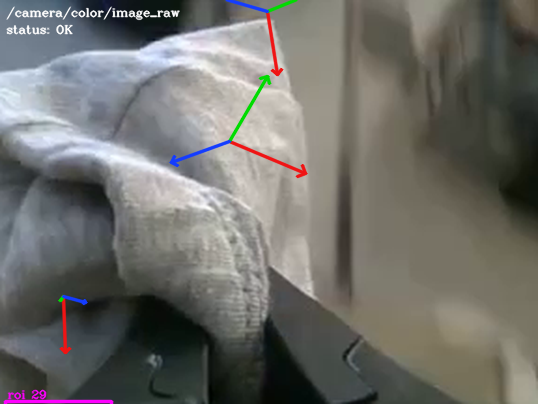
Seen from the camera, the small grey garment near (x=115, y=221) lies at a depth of 8.9 cm.
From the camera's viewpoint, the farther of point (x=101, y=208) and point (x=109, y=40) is point (x=109, y=40).
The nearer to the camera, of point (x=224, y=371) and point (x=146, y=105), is point (x=224, y=371).
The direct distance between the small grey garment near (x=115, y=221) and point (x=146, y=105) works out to 3.0 cm.
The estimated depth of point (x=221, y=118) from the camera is 11.2 cm.
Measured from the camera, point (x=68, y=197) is 9.7 cm away.
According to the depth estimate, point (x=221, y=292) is 8.4 cm from the camera.
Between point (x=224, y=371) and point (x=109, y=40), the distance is 299.1 cm.
